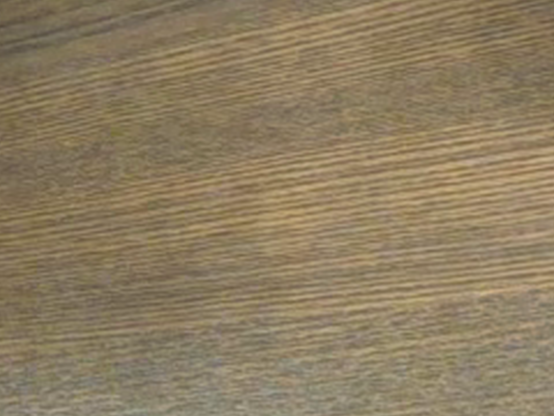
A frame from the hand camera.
**Report the depth value at the spot at pixel column 398, row 239.**
Approximately 218 mm

**What's the camera depth reading for the spot at pixel column 280, row 324?**
Approximately 222 mm

**What's the z-distance of the spot at pixel column 84, row 246 from the camera?**
Approximately 248 mm

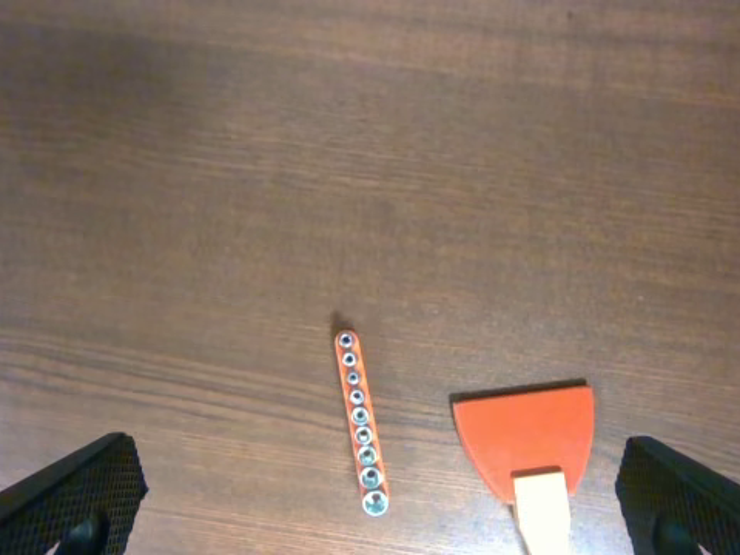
**Report the depth value at the spot at pixel column 164, row 230.**
Approximately 367 mm

**What's the camera depth reading for the spot at pixel column 430, row 475?**
Approximately 345 mm

**What's the z-distance of the spot at pixel column 111, row 225 from the camera?**
Approximately 367 mm

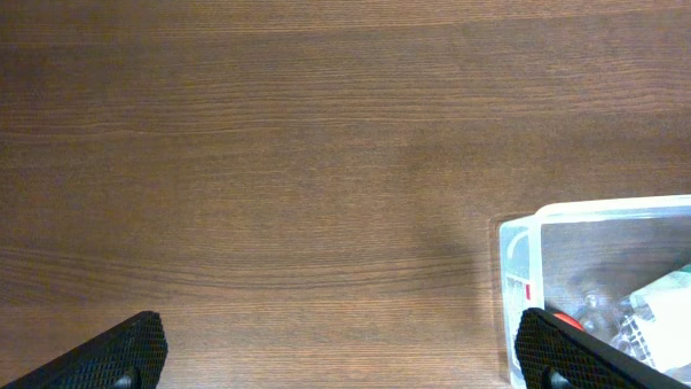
**Report the depth value at the spot at pixel column 408, row 95.**
Approximately 386 mm

**What's the camera depth reading for the spot at pixel column 321, row 227?**
Approximately 375 mm

**What's the z-distance of the spot at pixel column 445, row 181 from the camera?**
Approximately 376 mm

